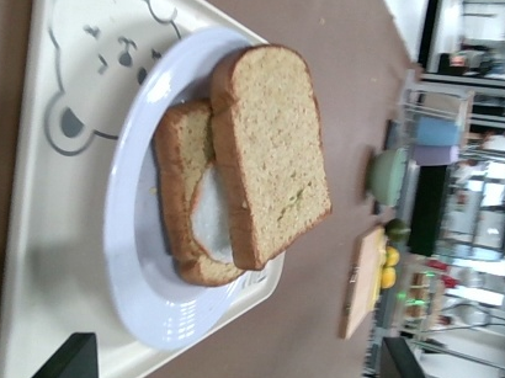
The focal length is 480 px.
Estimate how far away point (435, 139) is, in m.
1.300
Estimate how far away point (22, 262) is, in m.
0.235
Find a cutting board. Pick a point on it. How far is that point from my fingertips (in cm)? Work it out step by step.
Where the fingertips would meet: pixel (241, 361), depth ≈ 16.4 cm
Cutting board: pixel (363, 277), depth ≈ 114.2 cm
Forward = object depth − fingertip depth = 114.2 − 16.4 = 97.8 cm
Right of the fingertips ≈ 23.2 cm
Down from the fingertips ≈ 16.8 cm
Distance = √(forward² + right² + down²) = √(97.8² + 23.2² + 16.8²) = 101.9 cm
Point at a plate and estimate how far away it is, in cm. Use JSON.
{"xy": [166, 312], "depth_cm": 34.0}
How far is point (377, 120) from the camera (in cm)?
103.9
